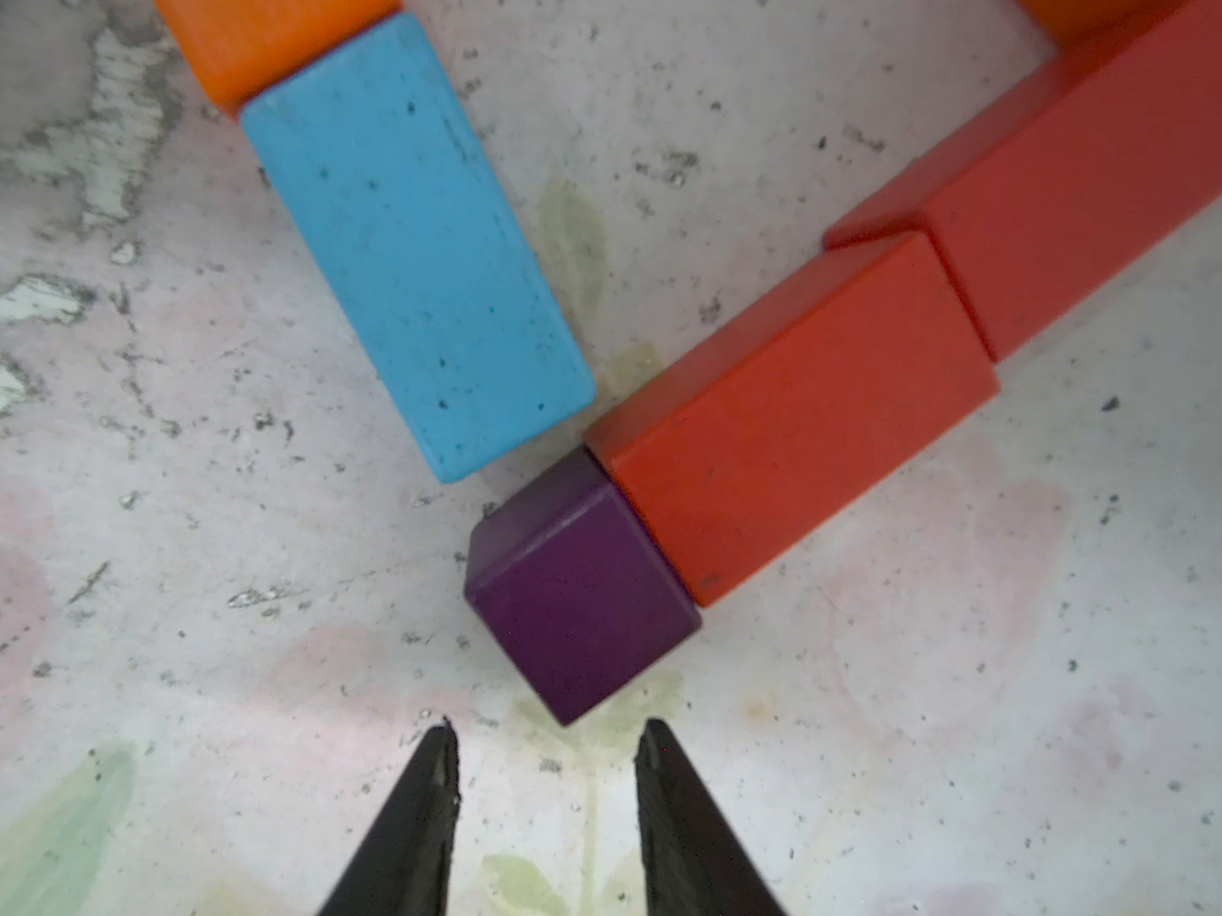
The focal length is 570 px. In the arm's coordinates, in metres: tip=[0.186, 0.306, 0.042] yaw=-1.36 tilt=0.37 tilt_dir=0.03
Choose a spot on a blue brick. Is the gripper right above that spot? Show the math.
Blue brick: at (359, 132)
Going straight down, the gripper lands at: (534, 666)
Gap right in the image ≈ -0.027 m
Gap up in the image ≈ 0.090 m
Image right, in the arm's axes = (cos(yaw), sin(yaw)) = (cos(-1.36), sin(-1.36)) = (0.209, -0.978)
Image up, in the arm's axes = (-sin(yaw), cos(yaw)) = (0.978, 0.209)
Move = gap right × image right + gap up × image up = -0.027 × (0.209, -0.978) + 0.090 × (0.978, 0.209) = (0.082, 0.045) m
New position = tip + move = (0.186, 0.306) + (0.082, 0.045) = (0.268, 0.351) m
Distance to move = √(0.082² + 0.045²) = 0.094 m
Lined up (within 0.02 m)? 0.094 ≥ 0.02, so no
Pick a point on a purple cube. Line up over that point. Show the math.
Purple cube: at (585, 606)
Going straight down, the gripper lands at: (534, 666)
Gap right in the image ≈ 0.006 m
Gap up in the image ≈ 0.024 m
Image right, in the arm's axes = (cos(yaw), sin(yaw)) = (cos(-1.36), sin(-1.36)) = (0.209, -0.978)
Image up, in the arm's axes = (-sin(yaw), cos(yaw)) = (0.978, 0.209)
Move = gap right × image right + gap up × image up = 0.006 × (0.209, -0.978) + 0.024 × (0.978, 0.209) = (0.025, -0.001) m
New position = tip + move = (0.186, 0.306) + (0.025, -0.001) = (0.211, 0.305) m
Distance to move = √(0.025² + (-0.001)²) = 0.025 m
Lined up before the move (within 0.02 m)? 0.025 ≥ 0.02, so no
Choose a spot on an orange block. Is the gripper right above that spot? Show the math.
Orange block: at (845, 369)
Going straight down, the gripper lands at: (534, 666)
Gap right in the image ≈ 0.047 m
Gap up in the image ≈ 0.061 m
Image right, in the arm's axes = (cos(yaw), sin(yaw)) = (cos(-1.36), sin(-1.36)) = (0.209, -0.978)
Image up, in the arm's axes = (-sin(yaw), cos(yaw)) = (0.978, 0.209)
Move = gap right × image right + gap up × image up = 0.047 × (0.209, -0.978) + 0.061 × (0.978, 0.209) = (0.069, -0.033) m
New position = tip + move = (0.186, 0.306) + (0.069, -0.033) = (0.255, 0.273) m
Distance to move = √(0.069² + (-0.033)²) = 0.076 m
Lined up (within 0.02 m)? 0.076 ≥ 0.02, so no
